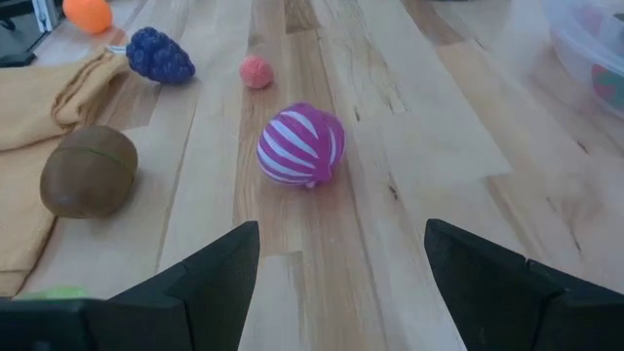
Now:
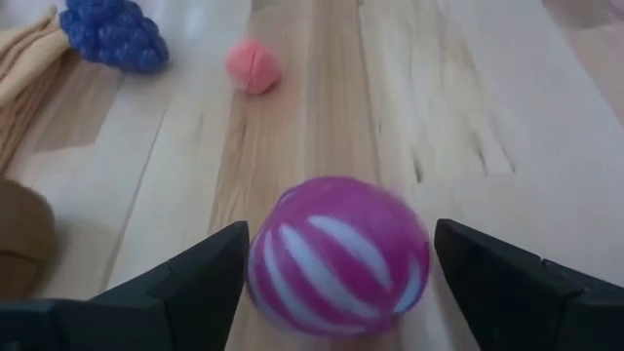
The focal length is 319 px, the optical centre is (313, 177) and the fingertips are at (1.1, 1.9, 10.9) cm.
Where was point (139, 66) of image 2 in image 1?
[177, 77]
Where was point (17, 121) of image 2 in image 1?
[88, 116]
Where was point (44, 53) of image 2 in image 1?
[104, 73]
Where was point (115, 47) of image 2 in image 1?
[163, 65]
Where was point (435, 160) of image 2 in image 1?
[366, 110]
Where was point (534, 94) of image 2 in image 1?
[418, 76]
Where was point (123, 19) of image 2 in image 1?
[169, 47]
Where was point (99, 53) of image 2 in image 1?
[152, 69]
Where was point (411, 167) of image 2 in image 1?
[354, 114]
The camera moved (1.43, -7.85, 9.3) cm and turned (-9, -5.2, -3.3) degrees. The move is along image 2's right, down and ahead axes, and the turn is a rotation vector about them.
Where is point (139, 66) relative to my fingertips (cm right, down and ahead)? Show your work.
Match in image 1: (177, 77)
Lens distortion: small
Corrected for the turn = (177, 77) rotated by (9, 5.2, 3.3) degrees = (210, 16)
Disparity in x = 210 − 139 = 71 px
Pixels from centre = 210 − 313 = -103 px
Depth = (focal length × move right − pixels from centre × move ahead) ÷ disparity = (319 × 1.43 − (-103) × 9.3) ÷ 71 = (456.17 − (-957.9)) ÷ 71 = 1414.07 ÷ 71 = 19.9 cm
Right of the camera = (x − centre x) × depth ÷ focal length = (139 − 313) × 19.9 ÷ 319 = -10.9 cm
Down from the camera = (y − centre y) × depth ÷ focal length = (66 − 177) × 19.9 ÷ 319 = -6.9 cm
Offset = (right, down, depth) − fingertips = (-10.9, -6.9, 19.9) − (1.1, 1.9, 10.9) = (-12.0, -8.8, 9.0) cm
Between the fingers? no
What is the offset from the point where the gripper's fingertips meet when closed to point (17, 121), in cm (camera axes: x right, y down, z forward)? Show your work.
Match in image 1: (88, 116)
Lens distortion: small
Corrected for the turn = (88, 116) rotated by (9, 5.2, 3.3) degrees = (125, 55)
Disparity in x = 125 − 17 = 108 px
Pixels from centre = 125 − 313 = -188 px
Depth = (focal length × move right − pixels from centre × move ahead) ÷ disparity = (319 × 1.43 − (-188) × 9.3) ÷ 108 = (456.17 − (-1748.4)) ÷ 108 = 2204.57 ÷ 108 = 20.4 cm
Right of the camera ≈ -19.2 cm
Down from the camera ≈ -3.7 cm
Offset = (right, down, depth) − fingertips = (-19.2, -3.7, 20.4) − (1.1, 1.9, 10.9) = (-20.3, -5.6, 9.5) cm
Between the fingers? no
